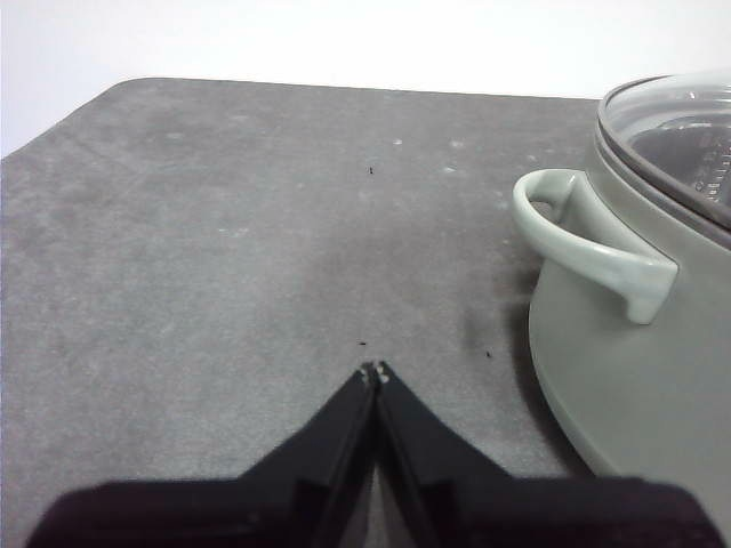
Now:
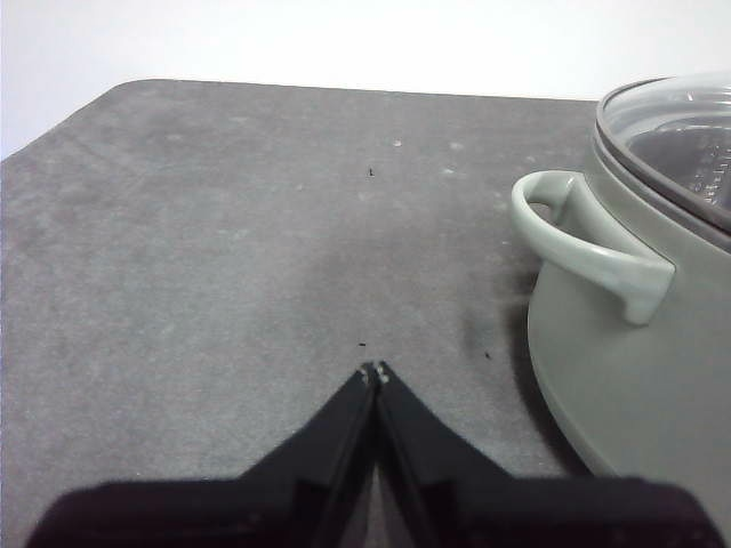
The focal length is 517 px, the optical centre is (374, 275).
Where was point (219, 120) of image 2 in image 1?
[219, 118]
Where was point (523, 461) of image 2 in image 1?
[524, 461]
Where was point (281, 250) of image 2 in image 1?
[281, 249]
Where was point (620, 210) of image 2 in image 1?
[623, 209]
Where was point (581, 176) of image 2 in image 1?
[583, 174]
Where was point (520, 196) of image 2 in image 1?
[521, 195]
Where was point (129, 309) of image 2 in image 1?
[129, 308]
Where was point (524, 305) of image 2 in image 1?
[525, 304]
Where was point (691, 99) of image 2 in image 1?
[693, 97]
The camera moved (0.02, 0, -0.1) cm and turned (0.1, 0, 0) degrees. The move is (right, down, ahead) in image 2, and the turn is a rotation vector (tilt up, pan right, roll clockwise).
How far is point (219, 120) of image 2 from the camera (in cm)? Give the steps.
Same point in image 1: (219, 118)
Lens distortion: small
With the camera's turn undone = (219, 118) rotated by (-0.1, 0, 0) degrees = (219, 119)
Disparity in y = 119 - 120 = -1 px, too small to triangulate
Depth by eye: about 60.6 cm
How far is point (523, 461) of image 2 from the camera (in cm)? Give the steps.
Same point in image 1: (524, 461)
Lens distortion: small
With the camera's turn undone = (524, 461) rotated by (-0.1, 0, 0) degrees = (524, 462)
Disparity in x = 524 - 523 = 1 px, too small to triangulate
Depth by eye: about 24.7 cm
